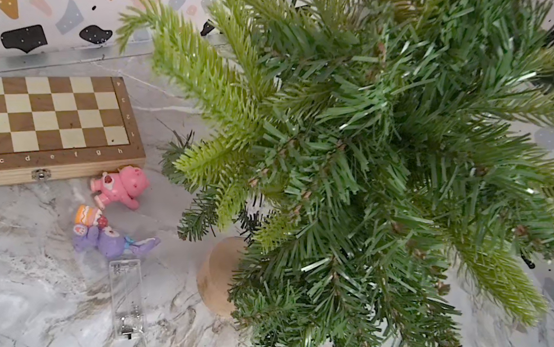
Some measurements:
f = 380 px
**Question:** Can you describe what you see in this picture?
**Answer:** I see a green artificial tree or plant spreading over a marbled surface, with a wooden chessboard, a pink toy, a purple and orange toy and a clear plastic object to its left.

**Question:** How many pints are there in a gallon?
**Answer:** There are eight pints in a gallon.

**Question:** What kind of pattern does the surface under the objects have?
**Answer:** Grey and white marbling

**Question:** Say which is nearer to the lens: the chessboard at pixel (21, 129) or point (296, 111).
**Answer:** point (296, 111)

